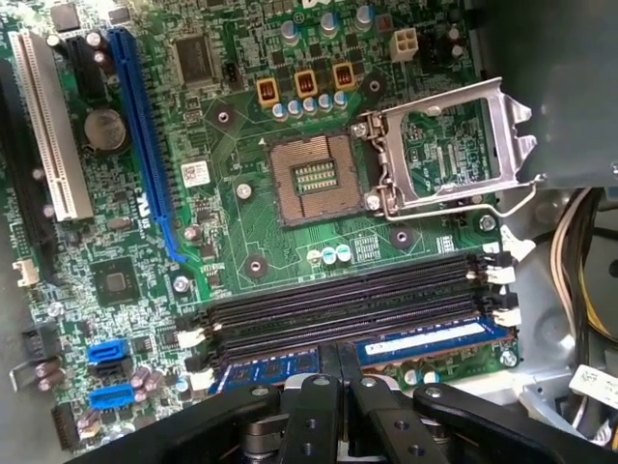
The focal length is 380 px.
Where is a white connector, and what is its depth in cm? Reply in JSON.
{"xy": [37, 72], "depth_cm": 17.2}
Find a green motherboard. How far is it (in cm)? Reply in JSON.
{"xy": [261, 87], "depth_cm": 18.1}
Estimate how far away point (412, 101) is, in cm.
17.5
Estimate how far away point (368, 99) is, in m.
0.187
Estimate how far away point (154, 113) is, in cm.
18.8
